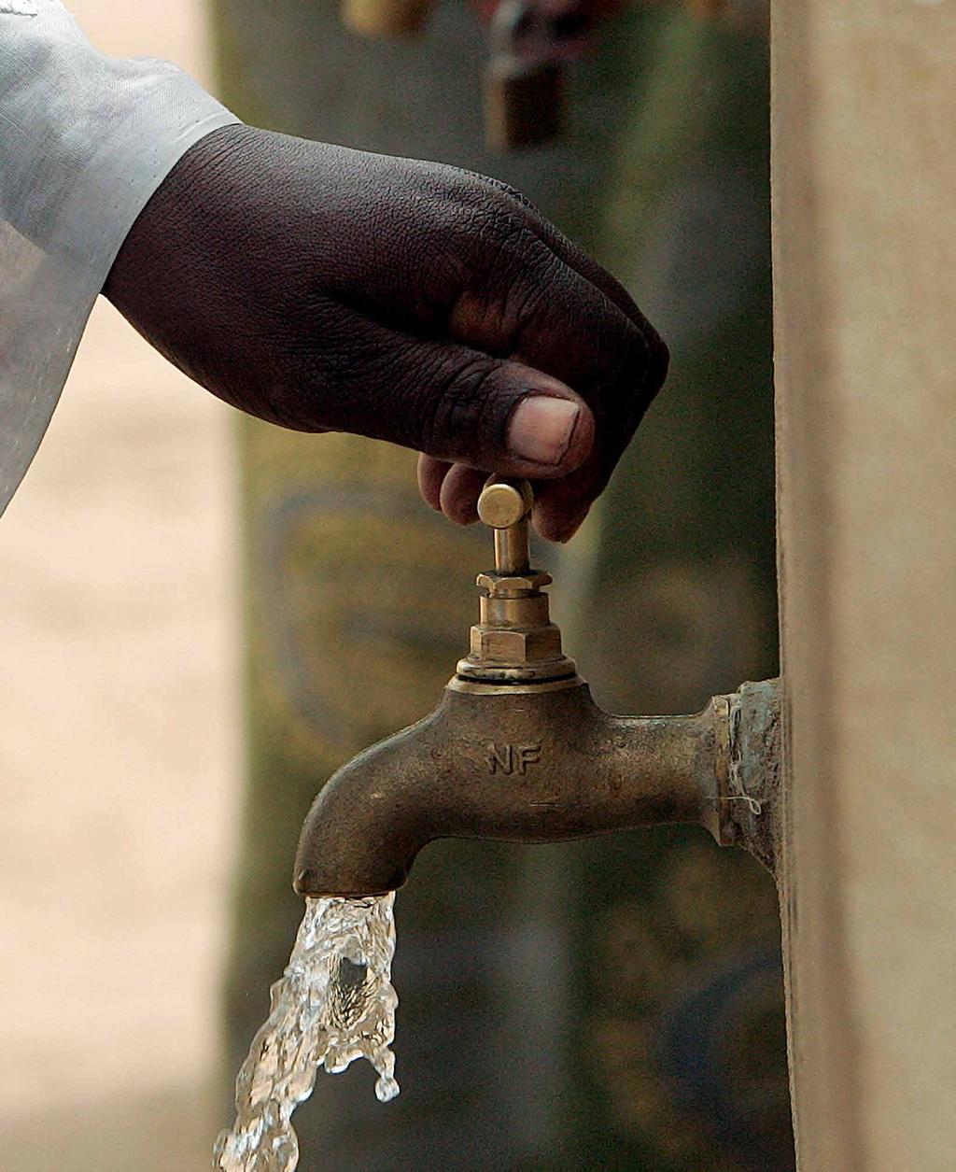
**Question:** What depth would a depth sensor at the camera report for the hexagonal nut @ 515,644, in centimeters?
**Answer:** 57.6 cm

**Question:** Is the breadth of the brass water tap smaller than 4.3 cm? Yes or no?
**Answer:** no

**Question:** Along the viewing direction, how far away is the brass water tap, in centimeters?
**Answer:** 57.0 cm

